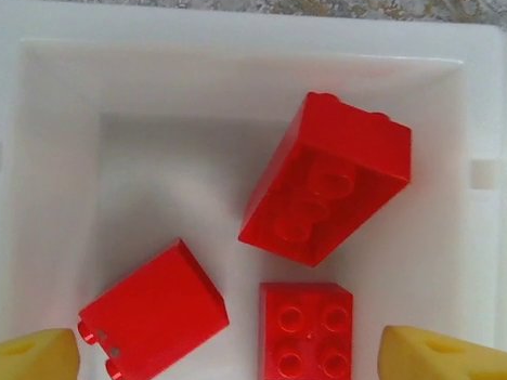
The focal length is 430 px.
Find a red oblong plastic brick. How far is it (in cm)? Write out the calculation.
Position in the image: (306, 318)
Endpoints: (259, 343), (351, 345)
Apparent size = sqrt((351 - 259)^2 + (345 - 343)^2) = 92 px
Physical size ≈ 3.3 cm
Depth = focal length * physical size / apparent size = 430 * 3.3 / 92 = 15.4 cm
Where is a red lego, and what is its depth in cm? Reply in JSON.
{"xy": [339, 164], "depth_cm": 11.1}
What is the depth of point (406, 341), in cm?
8.0
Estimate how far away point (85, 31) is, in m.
0.09
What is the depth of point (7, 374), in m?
0.07
